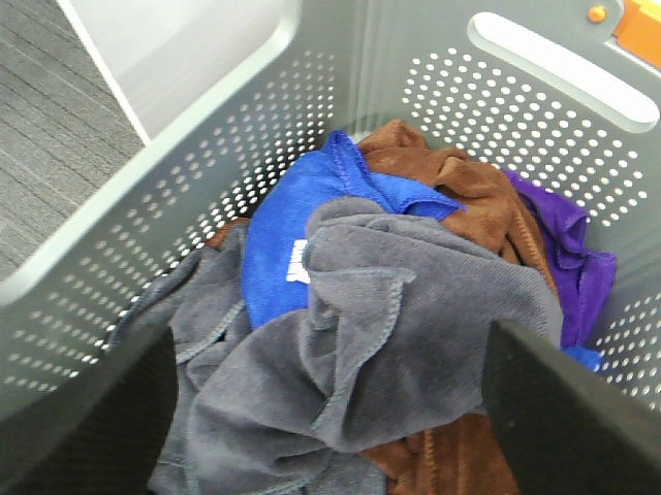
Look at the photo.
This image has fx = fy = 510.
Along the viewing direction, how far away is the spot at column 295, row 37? 277 mm
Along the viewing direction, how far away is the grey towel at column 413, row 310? 264 mm
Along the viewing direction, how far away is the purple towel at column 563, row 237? 348 mm
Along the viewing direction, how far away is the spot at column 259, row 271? 313 mm
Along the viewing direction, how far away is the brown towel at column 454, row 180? 321 mm
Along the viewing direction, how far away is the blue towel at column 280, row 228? 320 mm
